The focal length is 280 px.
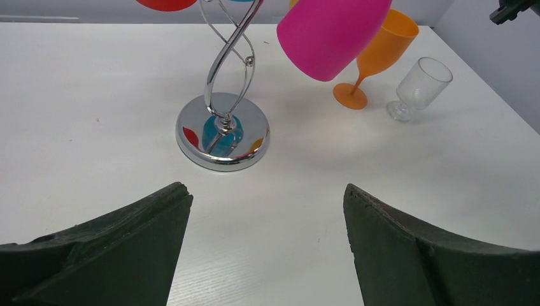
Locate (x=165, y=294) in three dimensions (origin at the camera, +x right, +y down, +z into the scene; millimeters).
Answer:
(-46, 59, 117)

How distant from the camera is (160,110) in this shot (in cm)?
44.5

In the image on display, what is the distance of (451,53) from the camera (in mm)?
781

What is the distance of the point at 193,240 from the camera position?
1.133ft

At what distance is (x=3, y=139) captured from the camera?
36.3 centimetres

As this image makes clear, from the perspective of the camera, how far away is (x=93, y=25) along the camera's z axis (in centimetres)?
52.1

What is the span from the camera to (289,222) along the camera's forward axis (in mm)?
387

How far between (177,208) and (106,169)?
0.301m

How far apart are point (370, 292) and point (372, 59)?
0.440m

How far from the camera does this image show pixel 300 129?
19.29 inches

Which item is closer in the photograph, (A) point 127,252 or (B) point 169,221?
(A) point 127,252

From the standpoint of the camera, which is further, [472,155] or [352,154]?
[472,155]

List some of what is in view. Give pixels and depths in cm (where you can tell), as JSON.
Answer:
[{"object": "clear glass", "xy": [423, 83]}, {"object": "rack", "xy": [248, 115], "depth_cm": 45.8}, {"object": "orange glass", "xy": [382, 44]}]

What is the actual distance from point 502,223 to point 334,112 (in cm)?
34.9

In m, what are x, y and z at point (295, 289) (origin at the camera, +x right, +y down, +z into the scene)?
(0.027, 0.164, 0.340)

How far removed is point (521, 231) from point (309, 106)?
428 millimetres

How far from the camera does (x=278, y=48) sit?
0.609 metres

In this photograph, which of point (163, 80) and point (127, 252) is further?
point (163, 80)
